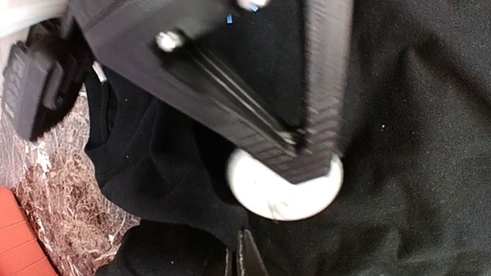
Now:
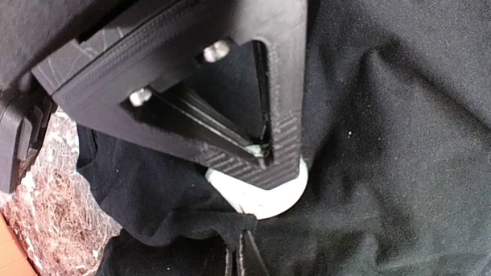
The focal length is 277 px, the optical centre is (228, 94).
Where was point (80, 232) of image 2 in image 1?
[97, 215]
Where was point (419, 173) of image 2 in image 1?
[448, 168]
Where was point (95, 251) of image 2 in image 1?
[111, 235]
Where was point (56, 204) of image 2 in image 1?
[73, 186]
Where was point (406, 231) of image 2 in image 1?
[430, 225]
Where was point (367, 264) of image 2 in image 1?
[390, 257]
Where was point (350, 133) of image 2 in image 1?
[384, 126]
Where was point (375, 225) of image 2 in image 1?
[400, 219]
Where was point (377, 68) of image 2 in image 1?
[414, 64]
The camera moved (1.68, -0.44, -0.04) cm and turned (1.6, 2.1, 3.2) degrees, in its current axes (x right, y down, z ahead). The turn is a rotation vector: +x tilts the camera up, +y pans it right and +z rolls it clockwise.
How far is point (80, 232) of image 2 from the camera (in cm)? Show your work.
Match in image 1: (97, 215)
Lens distortion: too large to triangulate
Estimated depth ≈ 21.6 cm
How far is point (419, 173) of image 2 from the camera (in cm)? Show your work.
Match in image 1: (448, 168)
Lens distortion: too large to triangulate
Estimated depth ≈ 11.3 cm
